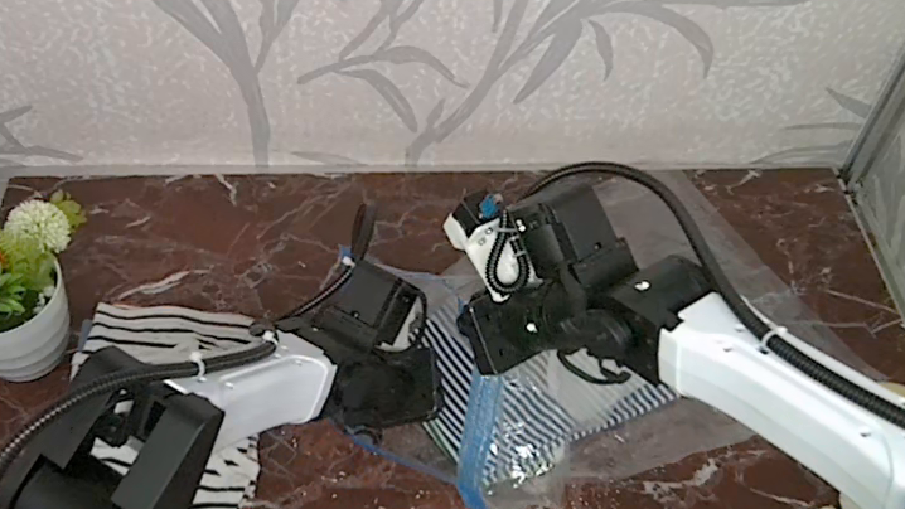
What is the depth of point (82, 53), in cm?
113.0
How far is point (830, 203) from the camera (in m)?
1.212
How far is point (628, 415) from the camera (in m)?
0.993
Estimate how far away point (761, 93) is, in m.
1.188
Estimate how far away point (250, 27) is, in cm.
110.6
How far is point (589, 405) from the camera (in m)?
0.995
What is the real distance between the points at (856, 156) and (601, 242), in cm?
75.0
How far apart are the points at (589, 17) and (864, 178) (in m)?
0.466
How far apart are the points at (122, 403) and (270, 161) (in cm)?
71.7
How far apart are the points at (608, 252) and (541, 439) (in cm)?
34.3
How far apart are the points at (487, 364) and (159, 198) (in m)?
0.607
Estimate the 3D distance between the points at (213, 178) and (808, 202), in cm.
78.1
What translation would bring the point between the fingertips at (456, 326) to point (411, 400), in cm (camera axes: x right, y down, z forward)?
-4.2, 7.1, 1.6
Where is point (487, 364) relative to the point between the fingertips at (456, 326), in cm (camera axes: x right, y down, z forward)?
1.6, 2.3, -10.8
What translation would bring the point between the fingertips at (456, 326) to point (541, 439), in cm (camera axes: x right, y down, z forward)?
9.5, 12.3, 8.9
